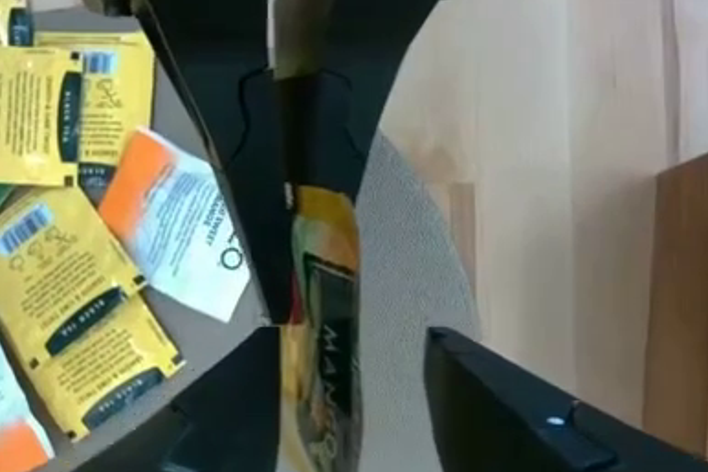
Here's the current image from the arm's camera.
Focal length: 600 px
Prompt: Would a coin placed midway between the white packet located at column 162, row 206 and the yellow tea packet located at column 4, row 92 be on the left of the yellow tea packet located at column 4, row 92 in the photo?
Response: No

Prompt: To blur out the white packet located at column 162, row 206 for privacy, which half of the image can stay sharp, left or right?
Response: Right

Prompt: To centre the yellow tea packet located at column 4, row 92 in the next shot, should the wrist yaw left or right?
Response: Left

